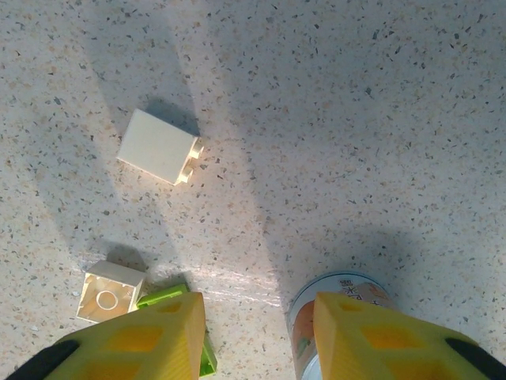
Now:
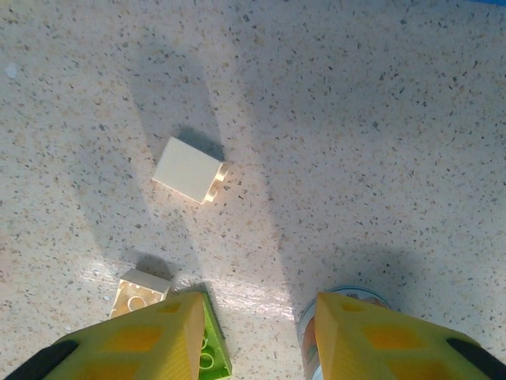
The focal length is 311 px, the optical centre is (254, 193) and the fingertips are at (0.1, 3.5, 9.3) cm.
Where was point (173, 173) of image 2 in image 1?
[141, 151]
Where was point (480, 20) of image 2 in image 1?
out of view
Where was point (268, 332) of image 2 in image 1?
[255, 324]
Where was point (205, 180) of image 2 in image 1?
[179, 158]
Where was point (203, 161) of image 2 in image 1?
[175, 137]
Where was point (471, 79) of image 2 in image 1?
[475, 36]
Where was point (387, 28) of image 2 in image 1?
out of view
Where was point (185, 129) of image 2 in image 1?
[153, 101]
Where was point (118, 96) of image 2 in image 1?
[74, 63]
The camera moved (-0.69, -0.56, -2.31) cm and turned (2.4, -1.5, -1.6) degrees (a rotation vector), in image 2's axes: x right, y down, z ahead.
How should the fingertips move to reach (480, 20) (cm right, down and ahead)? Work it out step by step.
Same point in image 1: out of view, so can't triangulate
Depth by eye ≈ 19.8 cm
Right of the camera ≈ 14.6 cm
Down from the camera ≈ -11.1 cm
From the fingertips = (right, down, depth) - fingertips = (14.6, -11.1, 19.8) - (0.1, 3.5, 9.3) = (14.5, -14.6, 10.5) cm
Would closing now pinch that exact spot? no
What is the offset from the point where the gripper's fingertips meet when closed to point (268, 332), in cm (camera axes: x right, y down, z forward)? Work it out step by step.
Same point in image 1: (255, 324)
Lens distortion: small
Without the rotation = (255, 324) rotated by (-2.4, 1.5, 1.6) degrees = (259, 340)
Parallax in x = 259 - 268 = -9 px, too small to triangulate
Depth by eye ≈ 23.3 cm
Right of the camera = (x - centre x) × depth / focal length = (268 - 254) × 23.3 / 311 = 1.0 cm
Down from the camera = (y - centre y) × depth / focal length = (332 - 193) × 23.3 / 311 = 10.4 cm
From the fingertips = (right, down, depth) - fingertips = (1.0, 10.4, 23.3) - (0.1, 3.5, 9.3) = (0.9, 6.9, 14.0) cm
Would closing now pinch that exact spot? no
